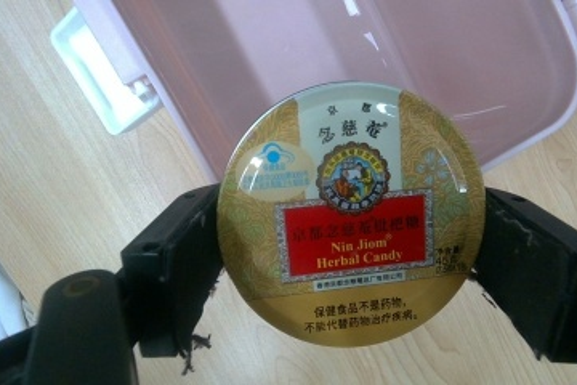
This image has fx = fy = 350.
**Test: the round candy tin width greater than 3 in?**
nope

**please estimate depth for the round candy tin**
roughly 3.2 in

